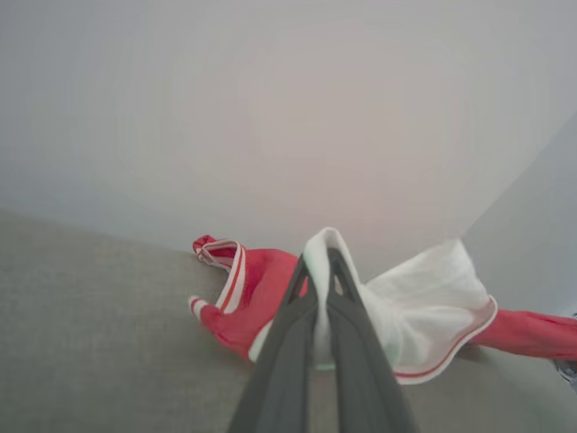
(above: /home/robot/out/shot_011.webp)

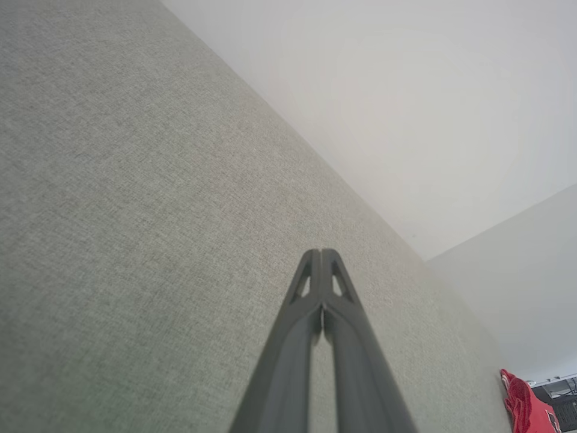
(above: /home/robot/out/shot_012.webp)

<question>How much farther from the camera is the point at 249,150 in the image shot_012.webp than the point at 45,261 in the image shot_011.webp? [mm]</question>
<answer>79 millimetres</answer>
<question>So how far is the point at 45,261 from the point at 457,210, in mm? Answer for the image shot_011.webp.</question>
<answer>about 606 millimetres</answer>
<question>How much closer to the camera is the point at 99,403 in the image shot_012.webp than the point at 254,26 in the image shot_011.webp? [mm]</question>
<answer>212 millimetres</answer>
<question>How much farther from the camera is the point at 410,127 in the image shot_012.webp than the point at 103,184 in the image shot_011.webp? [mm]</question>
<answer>195 millimetres</answer>
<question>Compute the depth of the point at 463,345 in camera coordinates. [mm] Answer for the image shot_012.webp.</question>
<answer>about 408 millimetres</answer>
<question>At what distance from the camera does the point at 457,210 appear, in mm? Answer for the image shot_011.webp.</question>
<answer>about 550 millimetres</answer>
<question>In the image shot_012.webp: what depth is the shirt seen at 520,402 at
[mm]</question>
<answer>about 401 millimetres</answer>
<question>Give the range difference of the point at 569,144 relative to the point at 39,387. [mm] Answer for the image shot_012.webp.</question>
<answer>about 438 millimetres</answer>
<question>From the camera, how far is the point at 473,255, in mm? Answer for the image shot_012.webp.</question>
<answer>about 773 millimetres</answer>
